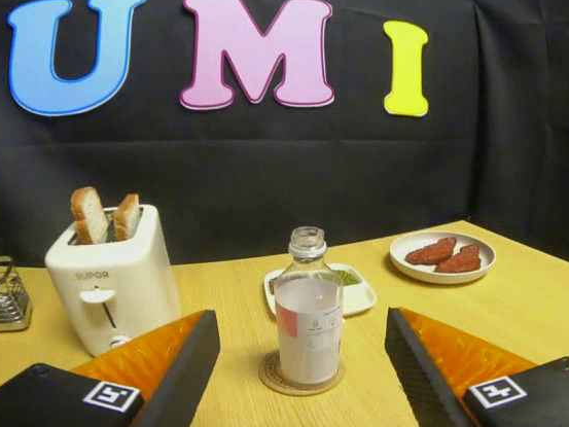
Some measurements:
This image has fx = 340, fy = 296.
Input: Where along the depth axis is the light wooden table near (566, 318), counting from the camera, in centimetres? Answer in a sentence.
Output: Looking through the camera, the light wooden table near (566, 318) is about 34.9 cm away.
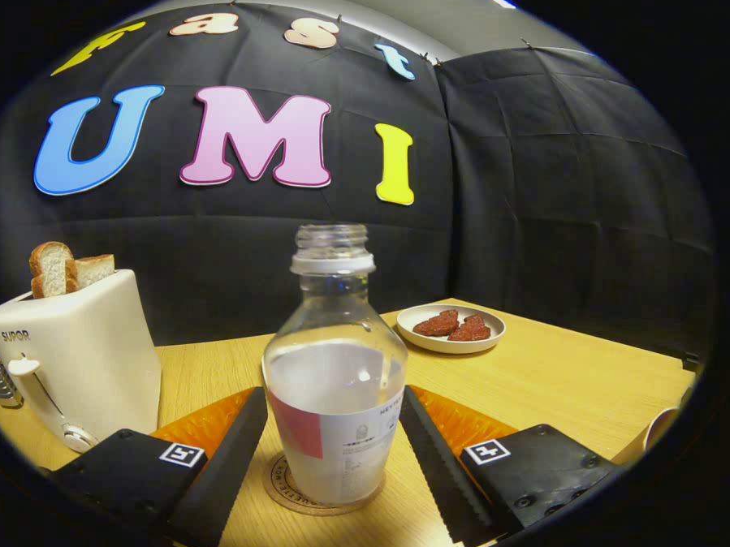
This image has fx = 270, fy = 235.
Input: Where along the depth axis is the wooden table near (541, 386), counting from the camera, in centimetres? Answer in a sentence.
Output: Looking through the camera, the wooden table near (541, 386) is about 27.5 cm away.
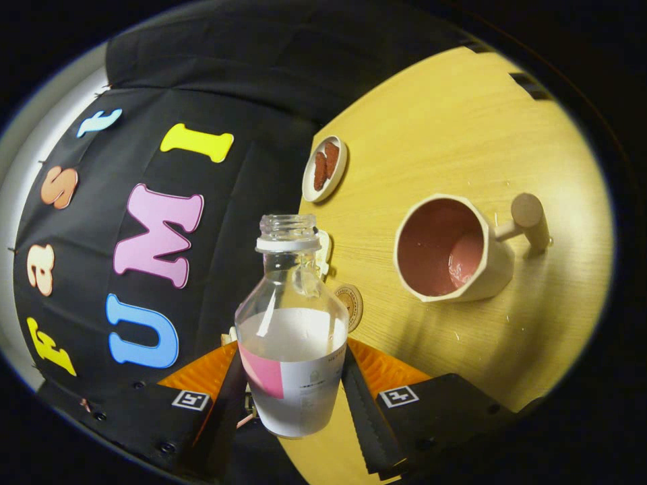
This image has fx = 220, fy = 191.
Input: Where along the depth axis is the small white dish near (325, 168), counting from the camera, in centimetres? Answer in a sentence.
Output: Looking through the camera, the small white dish near (325, 168) is about 62.7 cm away.
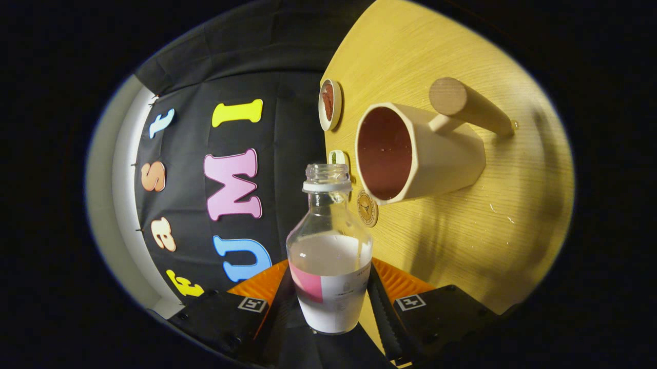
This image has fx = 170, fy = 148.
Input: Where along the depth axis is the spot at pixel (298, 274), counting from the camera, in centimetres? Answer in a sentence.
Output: Looking through the camera, the spot at pixel (298, 274) is about 10.0 cm away.
